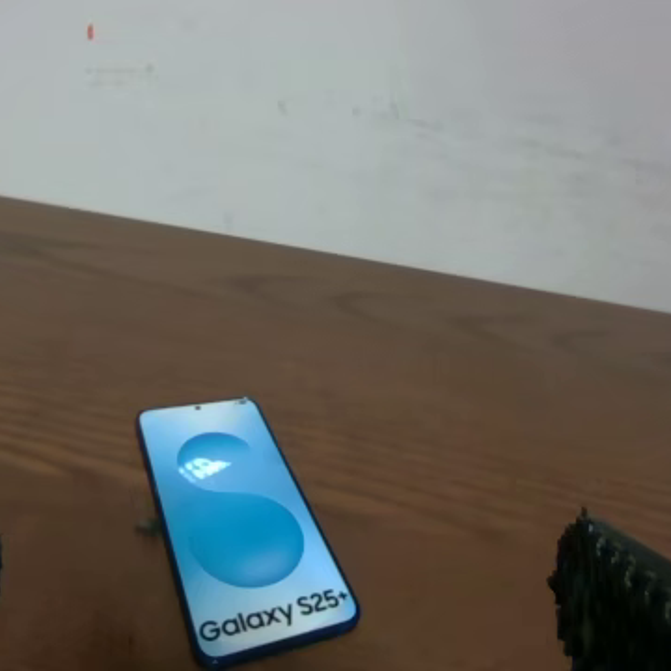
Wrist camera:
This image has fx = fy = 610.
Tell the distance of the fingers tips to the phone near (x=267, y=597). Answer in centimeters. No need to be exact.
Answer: 19 centimeters
